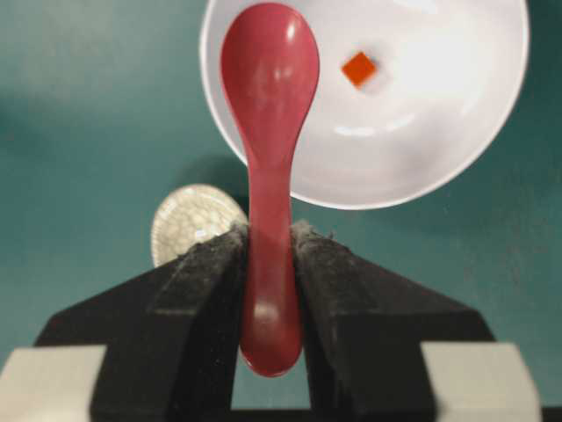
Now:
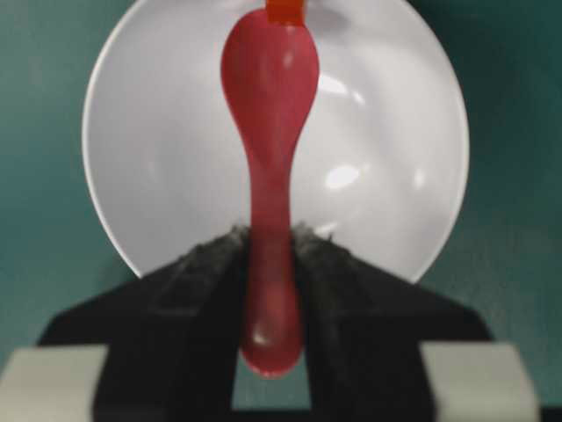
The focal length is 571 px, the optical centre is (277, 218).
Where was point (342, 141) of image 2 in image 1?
[411, 73]
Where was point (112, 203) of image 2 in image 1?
[215, 81]
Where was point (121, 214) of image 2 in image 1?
[221, 93]
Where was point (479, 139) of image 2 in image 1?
[531, 87]
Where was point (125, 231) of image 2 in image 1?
[221, 106]
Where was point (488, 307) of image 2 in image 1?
[526, 245]
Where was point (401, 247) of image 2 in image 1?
[456, 146]
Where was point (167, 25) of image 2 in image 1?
out of view
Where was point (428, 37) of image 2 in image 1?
out of view
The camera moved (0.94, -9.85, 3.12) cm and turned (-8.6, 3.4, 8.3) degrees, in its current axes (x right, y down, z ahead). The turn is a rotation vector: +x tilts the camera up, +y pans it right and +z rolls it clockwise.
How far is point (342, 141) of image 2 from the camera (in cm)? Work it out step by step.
Same point in image 1: (411, 73)
Lens distortion: small
Corrected for the turn = (411, 73) rotated by (8.6, -3.4, -8.3) degrees = (352, -37)
Disparity in y = -37 - 141 = -178 px
Pixels from centre = -37 - 218 = -255 px
Depth = (focal length · move down - pixels from centre · move ahead) / disparity = (571 · (-9.85) - (-255) · 3.12) / (-178) = (-5624.35 - (-795.6)) / (-178) = -4828.75 / (-178) = 27.1 cm
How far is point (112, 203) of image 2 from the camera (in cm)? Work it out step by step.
Same point in image 1: (215, 81)
Lens distortion: small
Corrected for the turn = (215, 81) rotated by (8.6, -3.4, -8.3) degrees = (150, -1)
Disparity in y = -1 - 203 = -204 px
Pixels from centre = -1 - 218 = -219 px
Depth = (focal length · move down - pixels from centre · move ahead) / disparity = (571 · (-9.85) - (-219) · 3.12) / (-204) = (-5624.35 - (-683.28)) / (-204) = -4941.07 / (-204) = 24.2 cm
